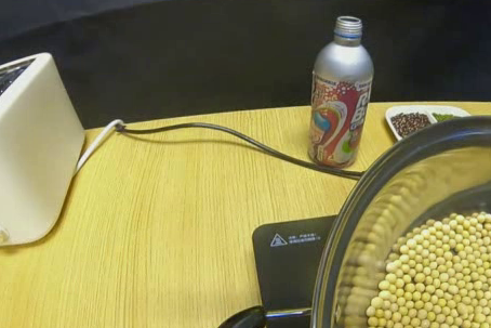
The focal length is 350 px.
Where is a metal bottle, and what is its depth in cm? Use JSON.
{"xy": [344, 69], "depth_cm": 28.6}
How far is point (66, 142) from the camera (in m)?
0.334
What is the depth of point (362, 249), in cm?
17.8
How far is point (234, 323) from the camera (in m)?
0.136
